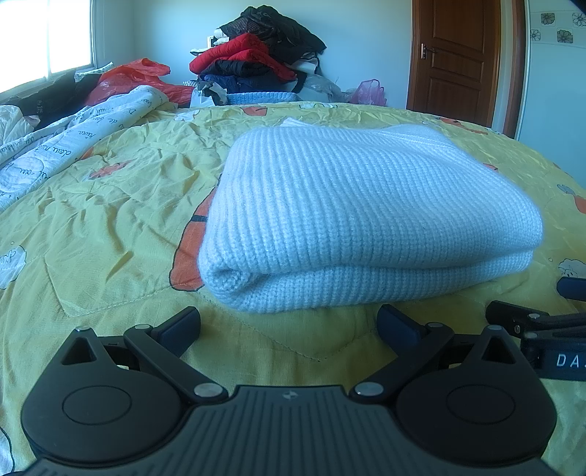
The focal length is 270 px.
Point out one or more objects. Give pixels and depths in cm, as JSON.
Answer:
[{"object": "folded white sweater", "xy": [366, 220], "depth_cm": 12.3}, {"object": "bed", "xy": [110, 220], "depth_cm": 22.0}]

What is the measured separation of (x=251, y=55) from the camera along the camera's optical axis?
1.377m

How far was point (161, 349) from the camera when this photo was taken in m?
0.078

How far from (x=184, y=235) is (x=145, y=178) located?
143 millimetres

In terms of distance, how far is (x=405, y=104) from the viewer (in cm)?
203.8

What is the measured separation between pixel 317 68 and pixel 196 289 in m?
2.206

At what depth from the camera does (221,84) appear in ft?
4.651

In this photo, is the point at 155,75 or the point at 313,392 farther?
the point at 155,75

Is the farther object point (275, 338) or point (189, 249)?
point (189, 249)

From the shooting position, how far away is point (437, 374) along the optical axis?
0.060 meters

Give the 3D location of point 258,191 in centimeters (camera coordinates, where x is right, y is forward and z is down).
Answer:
(-1.6, 13.9, -2.7)

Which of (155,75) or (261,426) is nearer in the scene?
(261,426)

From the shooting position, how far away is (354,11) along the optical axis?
161.8cm

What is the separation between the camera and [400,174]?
0.498 ft

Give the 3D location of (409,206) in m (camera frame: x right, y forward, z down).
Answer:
(0.065, 0.138, -0.020)

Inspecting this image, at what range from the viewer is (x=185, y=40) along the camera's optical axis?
1900 millimetres

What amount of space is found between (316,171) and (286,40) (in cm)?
201.6

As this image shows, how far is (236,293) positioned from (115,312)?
0.086m
